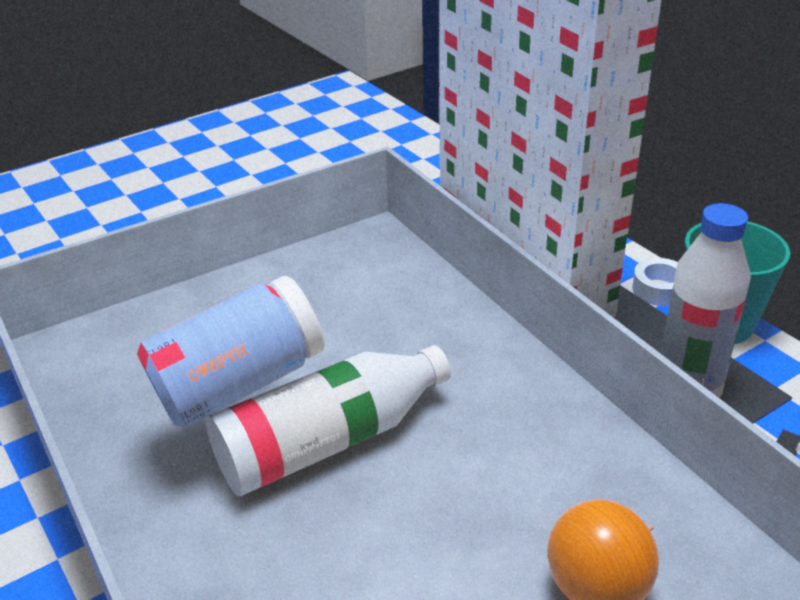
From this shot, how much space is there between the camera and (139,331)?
2.699ft

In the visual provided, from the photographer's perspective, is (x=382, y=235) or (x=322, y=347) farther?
(x=382, y=235)

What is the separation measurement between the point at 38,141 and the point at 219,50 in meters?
0.734

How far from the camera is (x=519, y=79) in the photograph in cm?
71.0

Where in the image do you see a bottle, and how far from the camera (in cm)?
(319,415), 65.7 cm

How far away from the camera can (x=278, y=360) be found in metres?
0.646

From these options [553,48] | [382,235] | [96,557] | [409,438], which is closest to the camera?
[96,557]

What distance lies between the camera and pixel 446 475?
0.678 metres

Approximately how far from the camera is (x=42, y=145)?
8.292 ft

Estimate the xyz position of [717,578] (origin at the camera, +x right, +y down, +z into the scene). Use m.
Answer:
(0.205, 0.180, 0.601)

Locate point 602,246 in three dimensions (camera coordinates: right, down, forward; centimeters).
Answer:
(16.0, -4.2, 73.5)

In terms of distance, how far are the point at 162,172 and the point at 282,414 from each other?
0.503 meters

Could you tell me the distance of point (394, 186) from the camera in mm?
941

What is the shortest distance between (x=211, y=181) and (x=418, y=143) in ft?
0.805

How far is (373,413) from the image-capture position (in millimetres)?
675

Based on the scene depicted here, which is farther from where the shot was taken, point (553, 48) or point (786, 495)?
point (553, 48)

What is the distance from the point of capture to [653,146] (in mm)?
2430

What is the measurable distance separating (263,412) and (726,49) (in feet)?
8.800
